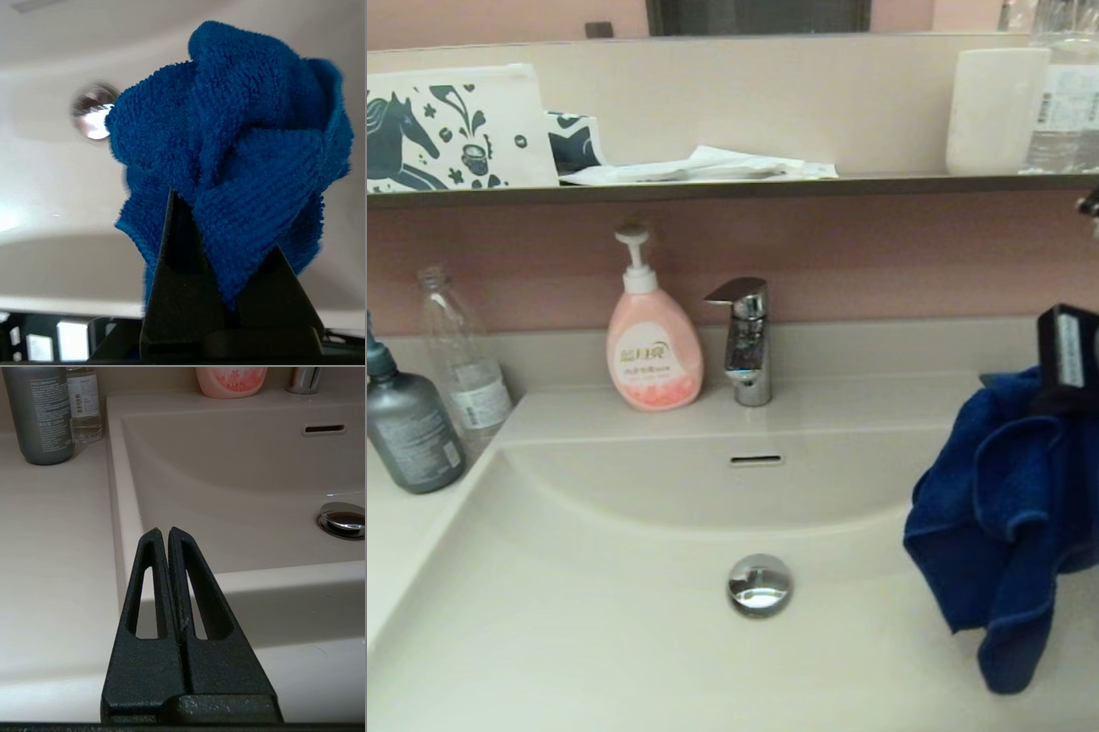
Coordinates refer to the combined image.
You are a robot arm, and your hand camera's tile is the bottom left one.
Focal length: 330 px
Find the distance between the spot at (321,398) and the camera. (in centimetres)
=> roughly 50.8 centimetres
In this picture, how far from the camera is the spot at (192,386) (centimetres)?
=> roughly 53.3 centimetres
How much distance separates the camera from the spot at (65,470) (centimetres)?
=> roughly 40.8 centimetres
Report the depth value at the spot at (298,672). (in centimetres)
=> roughly 21.4 centimetres
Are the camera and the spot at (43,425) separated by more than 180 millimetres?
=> yep
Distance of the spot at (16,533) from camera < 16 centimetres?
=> nope
